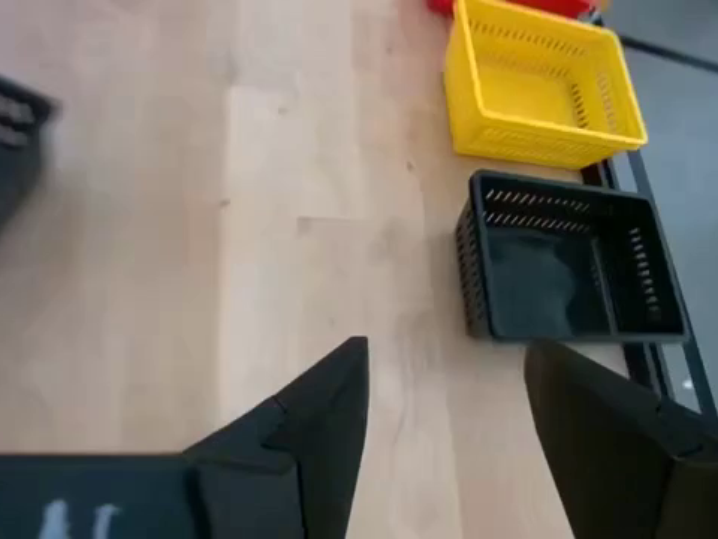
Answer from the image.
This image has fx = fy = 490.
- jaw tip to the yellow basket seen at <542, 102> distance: 381 mm.
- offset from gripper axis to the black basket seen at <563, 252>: 117 mm to the right, then 64 mm down.
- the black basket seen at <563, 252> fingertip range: 300 mm.
